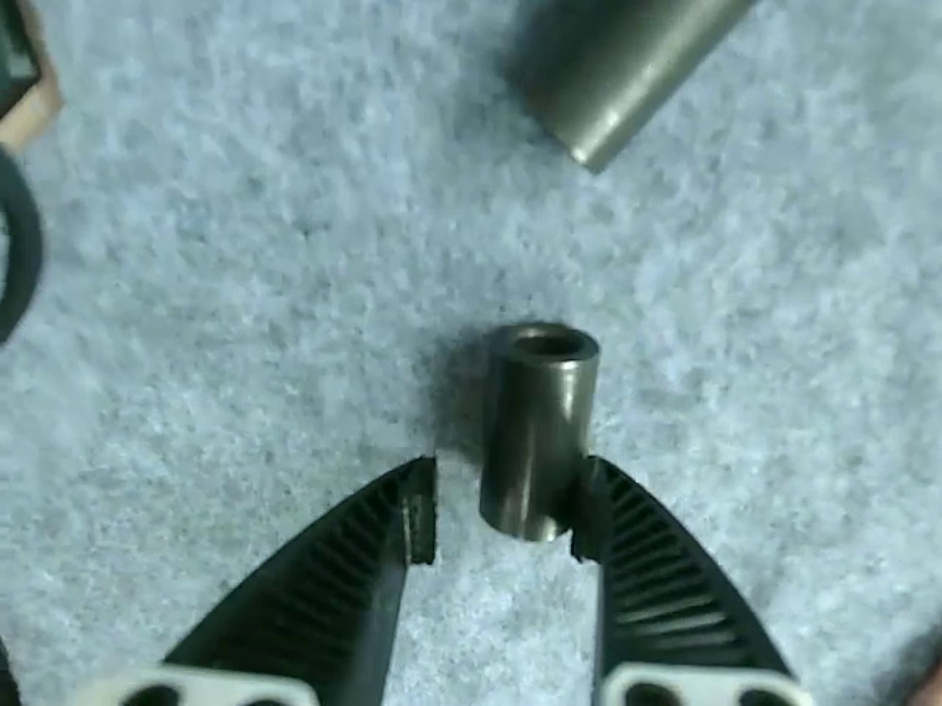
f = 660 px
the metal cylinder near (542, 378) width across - 0.017 meters.
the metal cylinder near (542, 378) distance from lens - 0.102 meters.
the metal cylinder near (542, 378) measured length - 0.038 meters.
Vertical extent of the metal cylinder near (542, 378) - 0.015 meters.
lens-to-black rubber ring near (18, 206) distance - 0.104 meters.
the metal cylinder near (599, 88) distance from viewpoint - 0.085 meters.
